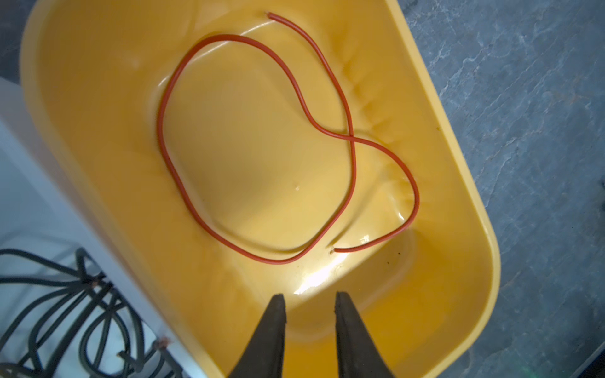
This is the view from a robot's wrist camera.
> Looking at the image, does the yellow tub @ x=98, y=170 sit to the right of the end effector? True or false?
False
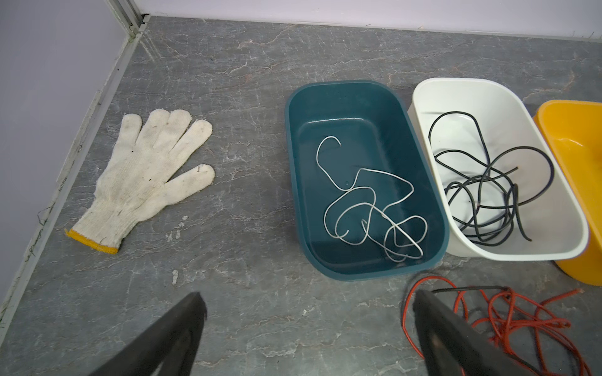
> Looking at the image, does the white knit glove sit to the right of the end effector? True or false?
False
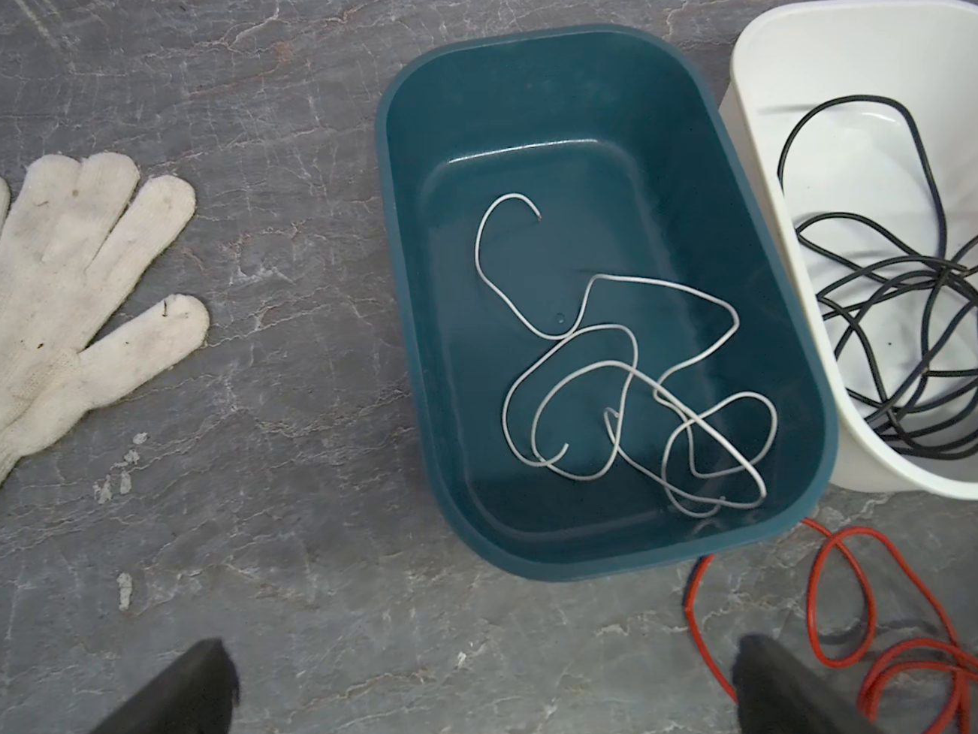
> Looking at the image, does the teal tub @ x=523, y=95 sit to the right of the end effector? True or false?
True
